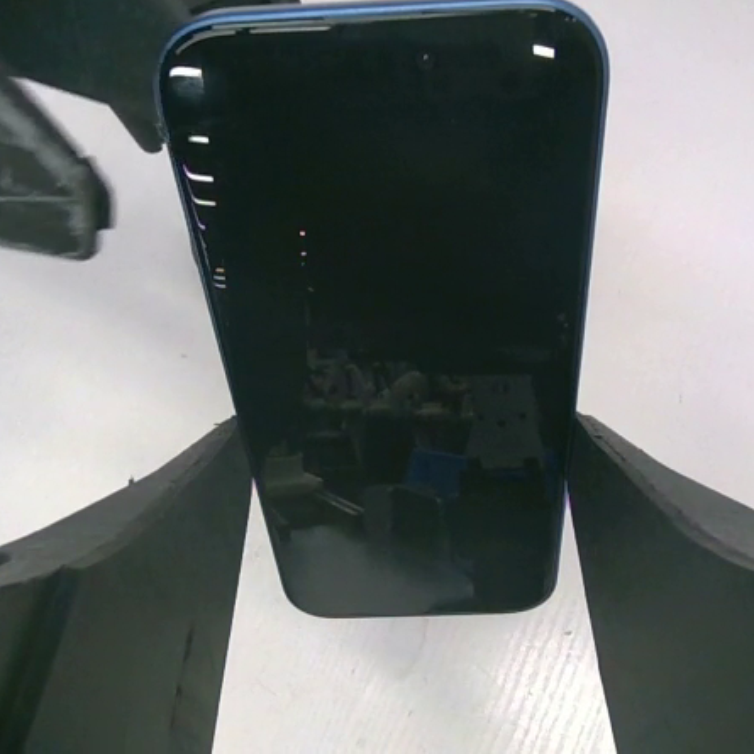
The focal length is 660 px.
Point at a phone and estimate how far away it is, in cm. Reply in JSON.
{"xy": [387, 161], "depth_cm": 10.9}
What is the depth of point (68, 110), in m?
0.44
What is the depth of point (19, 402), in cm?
37.4
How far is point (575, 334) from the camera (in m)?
0.13
